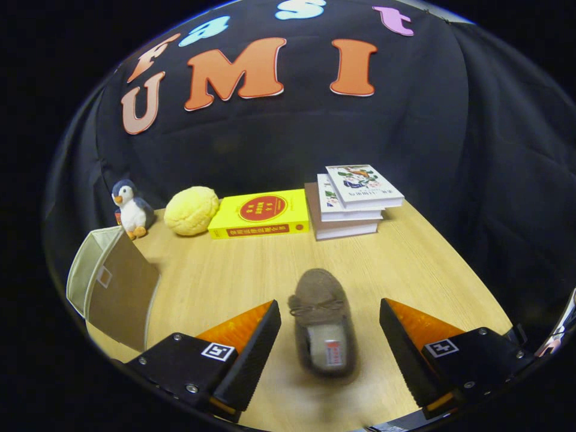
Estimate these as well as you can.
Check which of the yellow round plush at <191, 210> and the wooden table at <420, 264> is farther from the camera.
yellow round plush
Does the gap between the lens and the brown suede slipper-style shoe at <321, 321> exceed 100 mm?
Yes.
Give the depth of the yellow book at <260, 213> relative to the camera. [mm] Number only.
524
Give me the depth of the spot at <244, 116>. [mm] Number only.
582
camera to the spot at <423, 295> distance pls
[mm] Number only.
271
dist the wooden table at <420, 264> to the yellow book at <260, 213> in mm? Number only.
418
